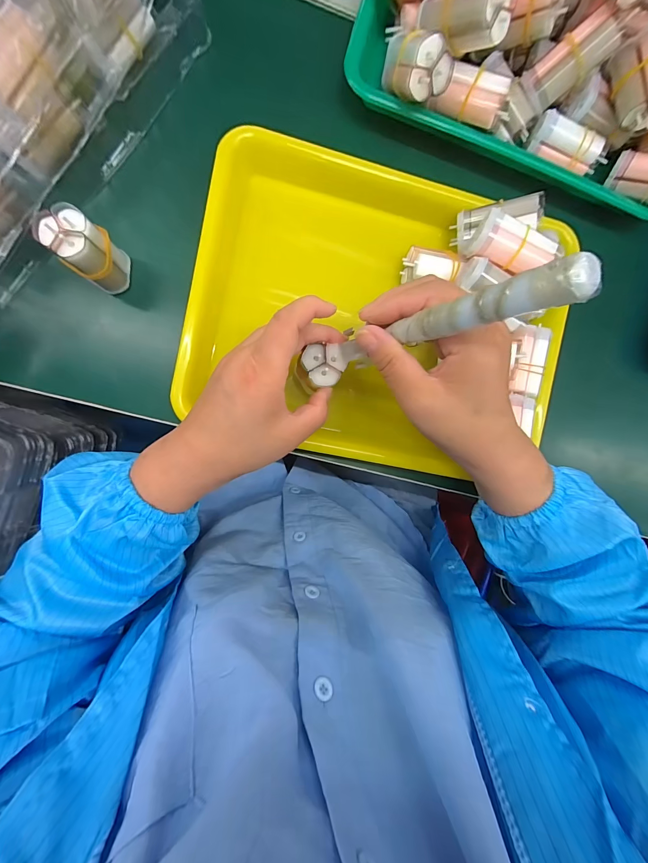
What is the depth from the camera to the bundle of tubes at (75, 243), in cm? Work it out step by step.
Edge pixels: (37, 213), (130, 286)
Physical span across the view ≈ 9.1 cm
Apparent span = sqrt((130 - 37)^2 + (286 - 213)^2) = 118 px
Focal length ≈ 330 px
Distance = focal length * physical span / apparent span = 330 * 9.1 / 118 = 25.4 cm
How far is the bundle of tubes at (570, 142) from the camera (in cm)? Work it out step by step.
Edge pixels: (534, 125), (598, 163)
Physical span across the view ≈ 6.7 cm
Apparent span = sqrt((598 - 534)^2 + (163 - 125)^2) = 74 px
Distance = focal length * physical span / apparent span = 330 * 6.7 / 74 = 29.9 cm
